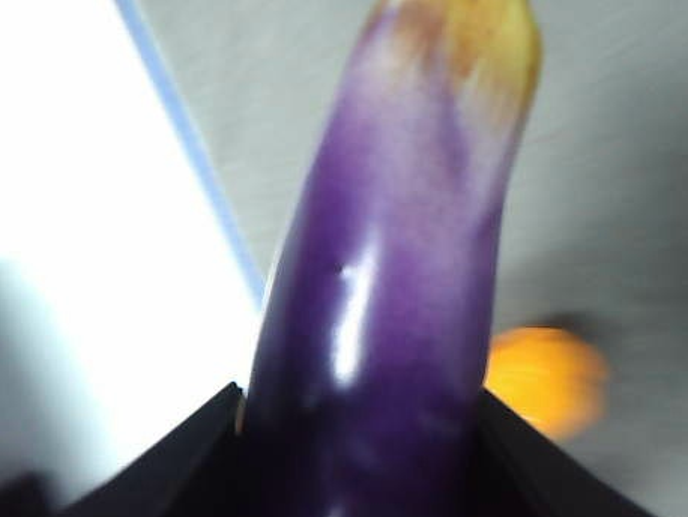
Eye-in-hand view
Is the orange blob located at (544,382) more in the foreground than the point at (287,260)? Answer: No
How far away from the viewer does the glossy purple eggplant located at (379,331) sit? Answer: 8.9 centimeters
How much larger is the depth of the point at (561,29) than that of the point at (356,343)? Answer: 19.3 centimeters
